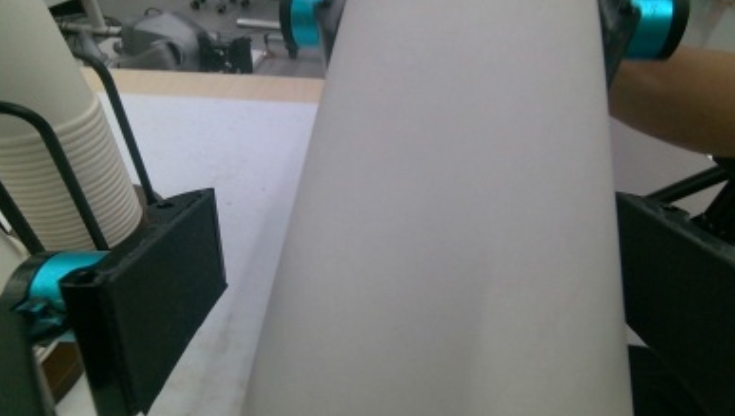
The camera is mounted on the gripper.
[INFO] distance the cup at [50, 183] to the surface at [116, 196] (cm): 4.4
[INFO] range to the cup at [50, 183] (cm): 24.0
[INFO] true distance the surface at [251, 168] to the surface at [204, 99] (cm): 16.0
[INFO] the surface at [204, 99] z-depth (cm): 49.5
